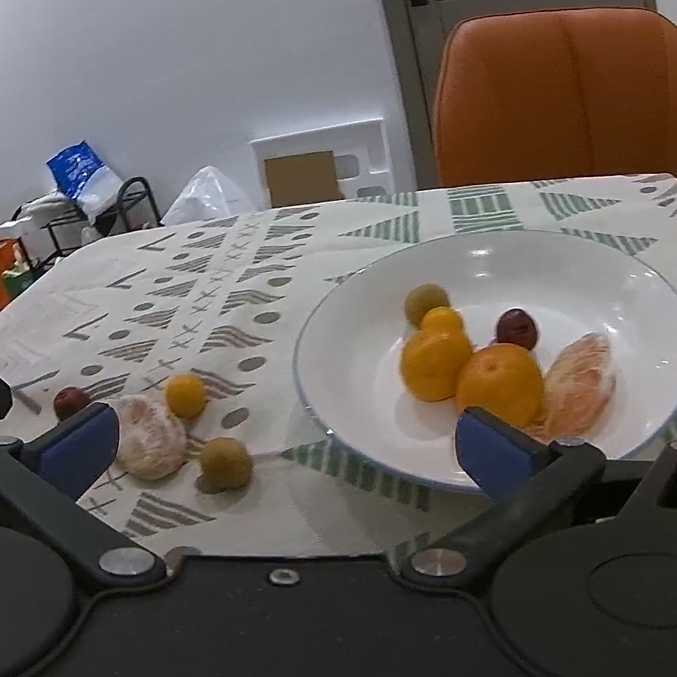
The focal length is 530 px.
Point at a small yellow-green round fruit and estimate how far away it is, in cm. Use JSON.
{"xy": [425, 297], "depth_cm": 30.7}
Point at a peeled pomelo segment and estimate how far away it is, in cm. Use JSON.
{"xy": [583, 375], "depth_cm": 21.6}
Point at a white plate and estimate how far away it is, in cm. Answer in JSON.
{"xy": [575, 285], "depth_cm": 28.3}
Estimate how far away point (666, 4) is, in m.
1.113
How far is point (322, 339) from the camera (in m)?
0.289
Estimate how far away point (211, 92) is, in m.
1.772
